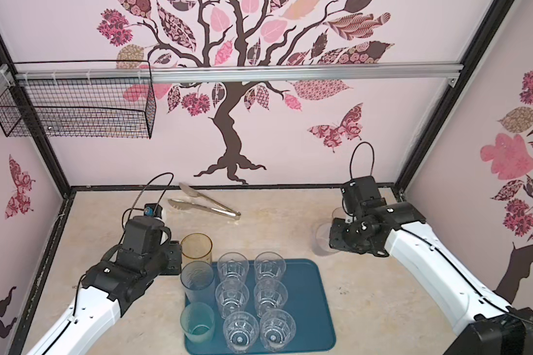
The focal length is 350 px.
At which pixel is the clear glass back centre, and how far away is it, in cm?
(277, 328), 89.8 cm
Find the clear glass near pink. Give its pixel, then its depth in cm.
(232, 266), 101.1 cm
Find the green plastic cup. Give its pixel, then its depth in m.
(197, 319), 0.868 m
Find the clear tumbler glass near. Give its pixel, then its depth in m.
(268, 294), 0.945 m
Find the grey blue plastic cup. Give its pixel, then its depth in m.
(197, 278), 0.921 m
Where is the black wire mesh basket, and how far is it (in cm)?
(103, 108), 81.7 cm
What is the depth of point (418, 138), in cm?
113.4
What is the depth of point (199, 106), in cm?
104.9
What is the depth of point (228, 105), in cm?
105.0
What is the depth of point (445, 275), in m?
0.50
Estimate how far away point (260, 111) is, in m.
1.06
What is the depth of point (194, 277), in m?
0.92
